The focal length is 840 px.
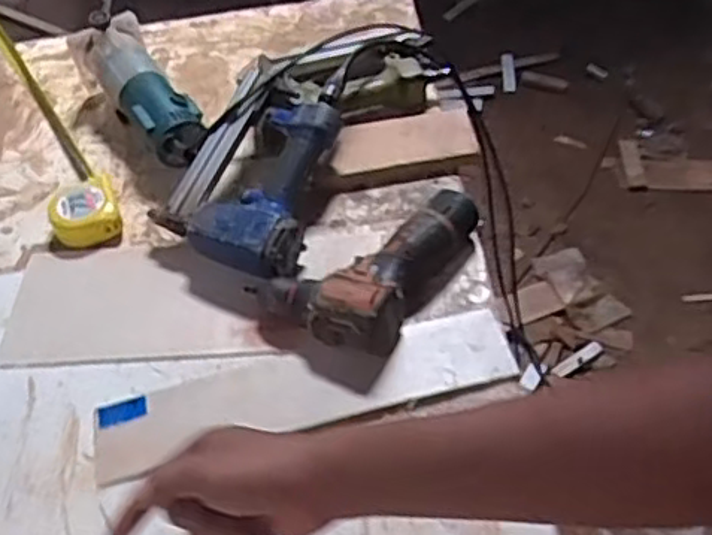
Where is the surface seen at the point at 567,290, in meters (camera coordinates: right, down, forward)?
(0.445, 0.049, 1.752)

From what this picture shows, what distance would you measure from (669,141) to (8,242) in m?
1.626

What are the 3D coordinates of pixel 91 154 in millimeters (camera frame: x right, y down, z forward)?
(-311, -133, 984)

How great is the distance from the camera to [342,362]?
0.740 meters

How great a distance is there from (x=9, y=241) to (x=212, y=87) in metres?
0.317

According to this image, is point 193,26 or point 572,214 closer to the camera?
point 193,26

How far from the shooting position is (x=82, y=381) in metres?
0.777

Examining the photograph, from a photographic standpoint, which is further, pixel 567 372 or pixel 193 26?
pixel 567 372

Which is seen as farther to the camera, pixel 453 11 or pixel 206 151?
pixel 453 11

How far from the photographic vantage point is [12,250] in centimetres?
89.9

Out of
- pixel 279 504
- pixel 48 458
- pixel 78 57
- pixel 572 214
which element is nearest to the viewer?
pixel 279 504

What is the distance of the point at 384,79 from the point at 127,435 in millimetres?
494

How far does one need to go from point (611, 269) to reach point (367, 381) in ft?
3.923

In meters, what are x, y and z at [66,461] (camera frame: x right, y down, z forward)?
(-0.251, 0.167, 0.724)

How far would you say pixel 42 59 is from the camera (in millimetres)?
1114

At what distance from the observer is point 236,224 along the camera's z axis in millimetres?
804

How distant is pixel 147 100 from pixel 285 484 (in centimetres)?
56.4

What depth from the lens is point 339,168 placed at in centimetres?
91.4

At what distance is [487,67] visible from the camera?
2.216 metres

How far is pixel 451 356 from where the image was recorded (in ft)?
2.454

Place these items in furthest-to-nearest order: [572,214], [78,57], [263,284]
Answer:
[572,214], [78,57], [263,284]

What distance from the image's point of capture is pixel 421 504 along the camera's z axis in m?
0.499
